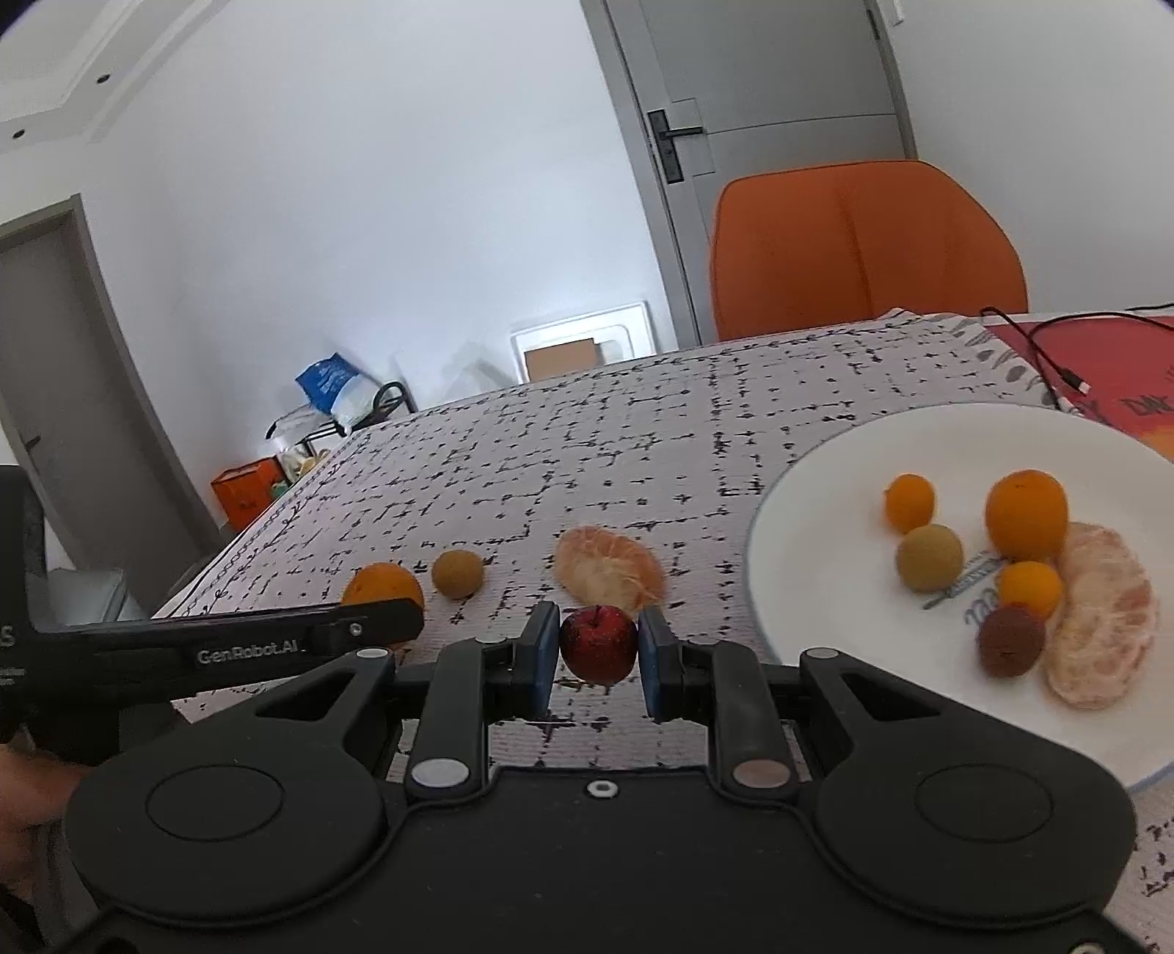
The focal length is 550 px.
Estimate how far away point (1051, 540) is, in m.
0.157
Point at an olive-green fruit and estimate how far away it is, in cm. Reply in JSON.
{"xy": [931, 558], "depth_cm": 17.6}
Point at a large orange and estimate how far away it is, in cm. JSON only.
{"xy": [1029, 501], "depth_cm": 16.3}
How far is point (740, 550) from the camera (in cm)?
24.9
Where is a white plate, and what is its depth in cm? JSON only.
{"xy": [821, 577], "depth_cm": 19.4}
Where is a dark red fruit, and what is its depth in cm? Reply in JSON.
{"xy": [596, 637], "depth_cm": 12.3}
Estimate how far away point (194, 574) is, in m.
2.189
